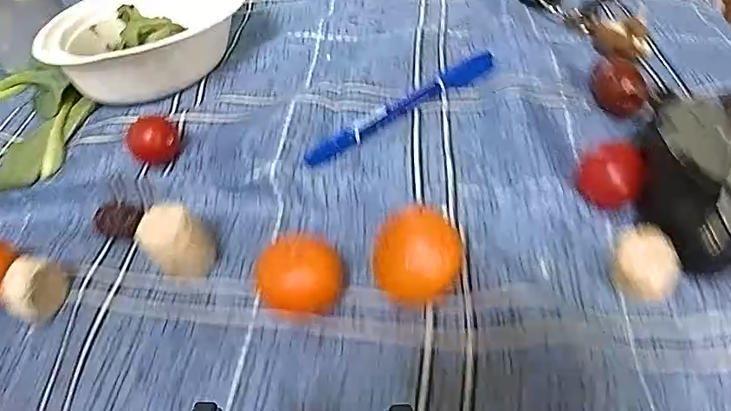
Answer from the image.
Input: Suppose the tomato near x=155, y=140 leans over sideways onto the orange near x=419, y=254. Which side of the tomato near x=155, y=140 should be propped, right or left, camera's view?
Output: Right.
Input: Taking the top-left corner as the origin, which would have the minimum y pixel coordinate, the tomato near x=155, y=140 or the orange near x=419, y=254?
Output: The tomato.
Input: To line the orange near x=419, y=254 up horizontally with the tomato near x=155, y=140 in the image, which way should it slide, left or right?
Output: Left.
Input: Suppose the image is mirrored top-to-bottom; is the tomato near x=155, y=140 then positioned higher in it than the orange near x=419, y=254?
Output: No.
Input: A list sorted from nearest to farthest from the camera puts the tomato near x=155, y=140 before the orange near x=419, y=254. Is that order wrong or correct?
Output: Wrong.
